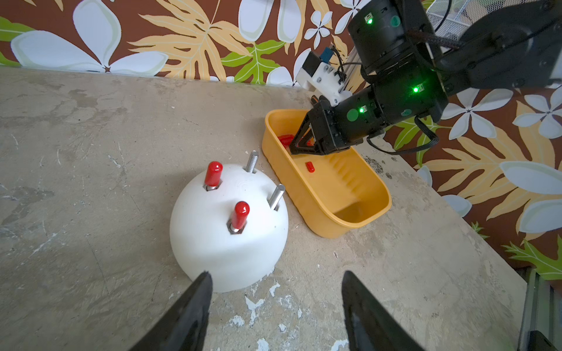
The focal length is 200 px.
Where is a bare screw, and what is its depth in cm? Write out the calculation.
Position in the image: (252, 160)
Opposite edges: (248, 172), (255, 150)
Apparent size = √((255 − 248)² + (172 − 150)²) = 23 px
Real size ≈ 2.1 cm
Distance = focal length × real size / apparent size = 200 × 2.1 / 23 = 18.3 cm
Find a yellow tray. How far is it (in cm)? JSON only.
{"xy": [340, 196], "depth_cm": 38.7}
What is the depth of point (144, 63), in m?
0.425
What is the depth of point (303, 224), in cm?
31.7
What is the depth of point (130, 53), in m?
0.402
